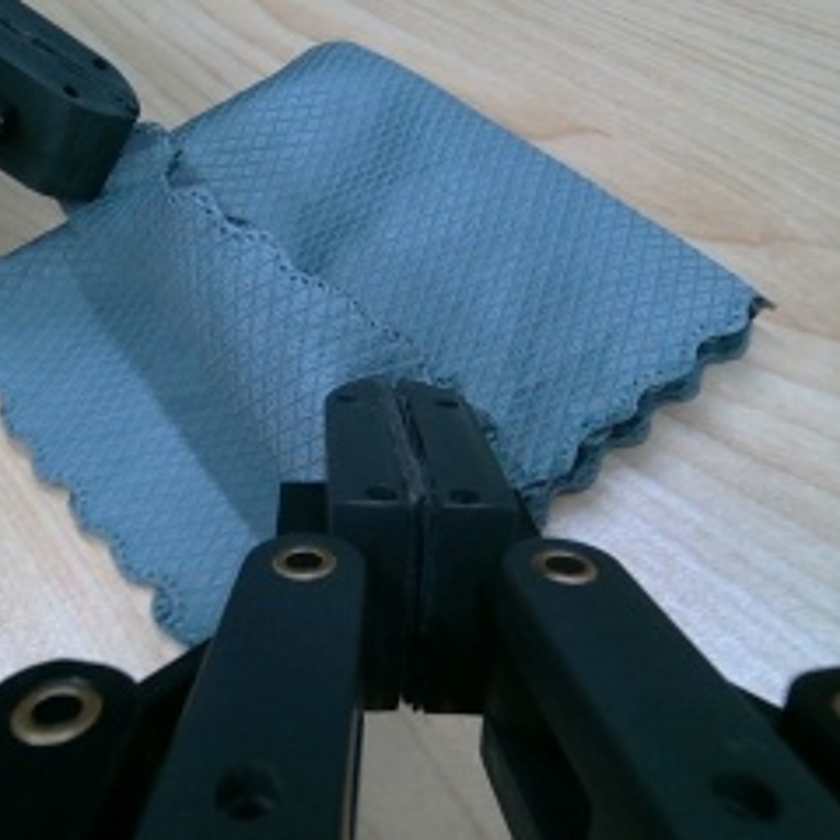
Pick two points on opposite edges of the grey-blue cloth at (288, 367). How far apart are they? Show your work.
Actual size ≈ 11.4 cm
Opposite edges: (93, 526), (547, 158)
Size in pixels = √((547 − 93)² + (526 − 158)²) = 584 px
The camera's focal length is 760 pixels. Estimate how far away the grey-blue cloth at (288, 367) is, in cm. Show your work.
Distance = focal length × actual size / size in pixels = 760 × 11.4 / 584 = 14.8 cm
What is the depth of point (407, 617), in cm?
8.1
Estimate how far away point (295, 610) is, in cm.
6.5
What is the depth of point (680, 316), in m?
0.120
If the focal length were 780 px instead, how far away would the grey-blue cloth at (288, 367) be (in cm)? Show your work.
Distance = focal length × actual size / size in pixels = 780 × 11.4 / 584 = 15.2 cm
